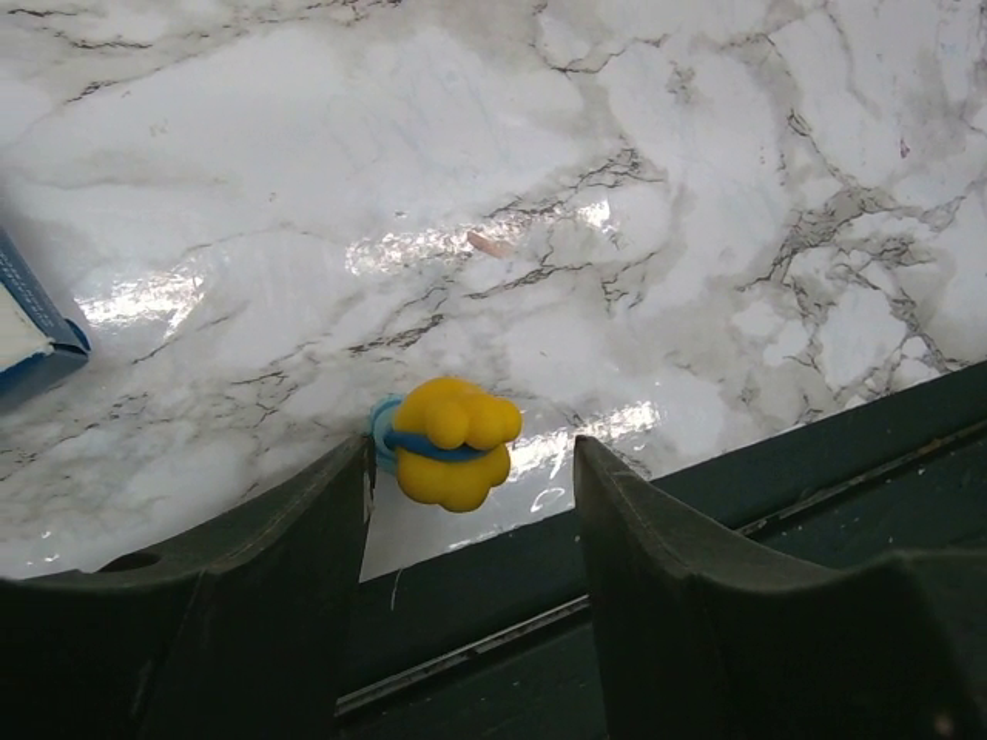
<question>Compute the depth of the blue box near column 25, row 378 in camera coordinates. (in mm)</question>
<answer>124 mm</answer>
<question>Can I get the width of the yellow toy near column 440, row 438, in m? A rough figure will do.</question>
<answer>0.03 m</answer>
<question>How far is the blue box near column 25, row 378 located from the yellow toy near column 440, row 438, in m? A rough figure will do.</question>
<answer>0.09 m</answer>
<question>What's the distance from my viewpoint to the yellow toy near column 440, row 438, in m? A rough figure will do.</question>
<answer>0.13 m</answer>
